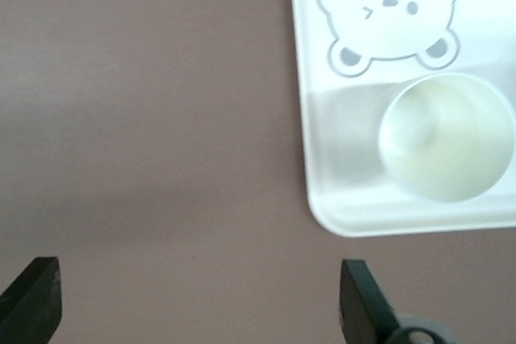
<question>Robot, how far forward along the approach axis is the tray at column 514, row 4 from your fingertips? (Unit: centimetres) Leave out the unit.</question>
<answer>18.3</answer>
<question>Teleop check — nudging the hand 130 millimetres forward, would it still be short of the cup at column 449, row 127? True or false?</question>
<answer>True.</answer>
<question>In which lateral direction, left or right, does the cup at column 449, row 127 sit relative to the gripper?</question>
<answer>right</answer>
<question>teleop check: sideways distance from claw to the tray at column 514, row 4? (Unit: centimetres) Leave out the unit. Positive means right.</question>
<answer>21.2</answer>
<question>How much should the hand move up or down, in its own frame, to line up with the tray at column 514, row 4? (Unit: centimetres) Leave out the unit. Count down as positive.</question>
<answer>-11.8</answer>
